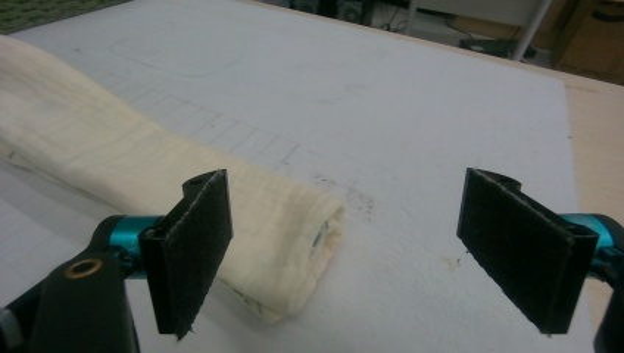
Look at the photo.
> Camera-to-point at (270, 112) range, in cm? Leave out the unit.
28.1
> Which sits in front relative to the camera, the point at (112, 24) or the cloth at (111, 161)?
cloth at (111, 161)
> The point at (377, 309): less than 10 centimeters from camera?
no
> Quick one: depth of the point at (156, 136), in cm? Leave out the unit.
22.7
